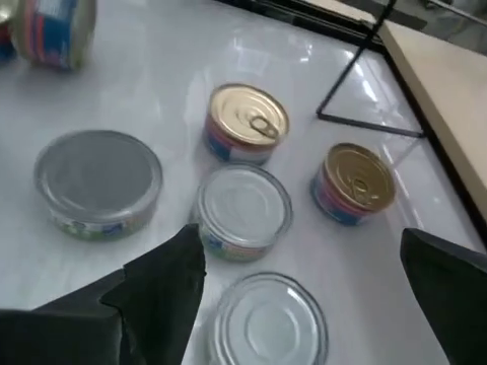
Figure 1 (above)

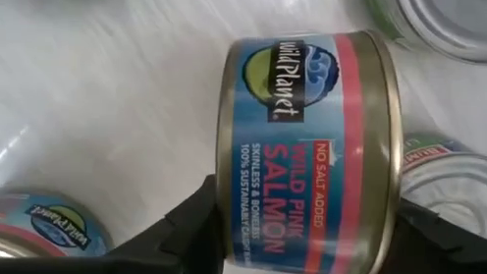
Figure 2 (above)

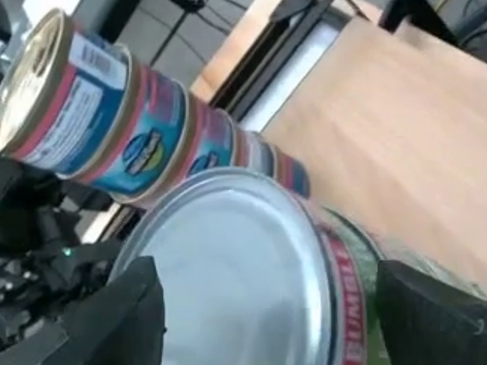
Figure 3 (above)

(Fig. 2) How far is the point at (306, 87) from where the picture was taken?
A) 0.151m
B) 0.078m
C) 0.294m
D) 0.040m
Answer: B
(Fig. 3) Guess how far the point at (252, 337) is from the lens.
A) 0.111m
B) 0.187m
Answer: A
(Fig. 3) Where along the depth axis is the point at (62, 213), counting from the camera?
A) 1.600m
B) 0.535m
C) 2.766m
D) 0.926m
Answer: B
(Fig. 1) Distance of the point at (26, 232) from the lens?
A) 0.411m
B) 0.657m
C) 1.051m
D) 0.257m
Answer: D
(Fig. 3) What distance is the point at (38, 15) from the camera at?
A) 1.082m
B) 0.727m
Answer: A
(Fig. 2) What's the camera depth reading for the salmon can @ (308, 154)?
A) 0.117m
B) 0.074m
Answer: B
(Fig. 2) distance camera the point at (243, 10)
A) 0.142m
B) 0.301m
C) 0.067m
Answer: A
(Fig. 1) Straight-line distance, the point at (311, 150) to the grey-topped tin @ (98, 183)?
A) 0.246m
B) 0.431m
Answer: A
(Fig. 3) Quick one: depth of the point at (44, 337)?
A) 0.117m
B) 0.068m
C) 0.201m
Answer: B
